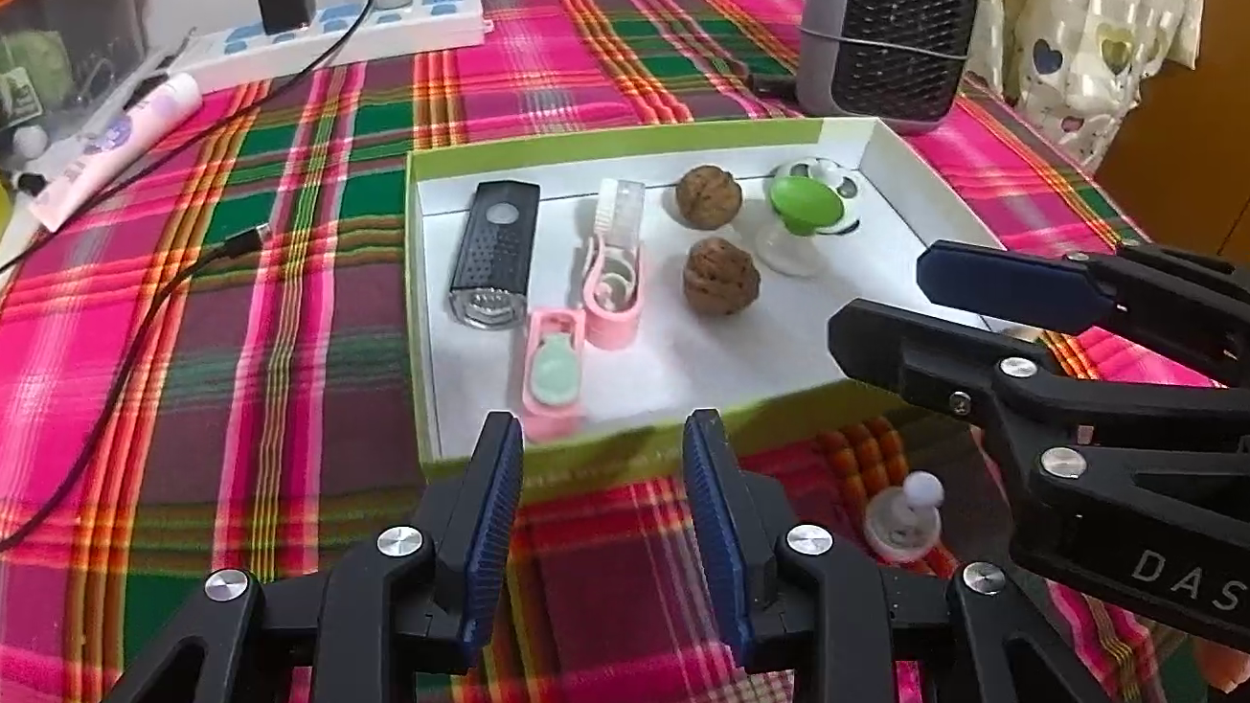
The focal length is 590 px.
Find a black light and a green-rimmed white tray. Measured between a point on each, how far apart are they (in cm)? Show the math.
Black light: pixel (494, 255), depth ~ 21.1 cm
Green-rimmed white tray: pixel (909, 164), depth ~ 26.8 cm
Offset in the image plane ~ 20.1 cm
Depth offset = 26.8 - 21.1 = 5.7 cm
Distance = sqrt(offset in the image plane**2 + depth offset**2) = sqrt(20.1**2 + 5.7**2) = 20.9 cm
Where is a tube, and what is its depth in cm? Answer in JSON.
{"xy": [114, 149], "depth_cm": 27.2}
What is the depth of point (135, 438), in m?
0.167
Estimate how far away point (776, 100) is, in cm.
36.9
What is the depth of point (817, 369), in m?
0.211
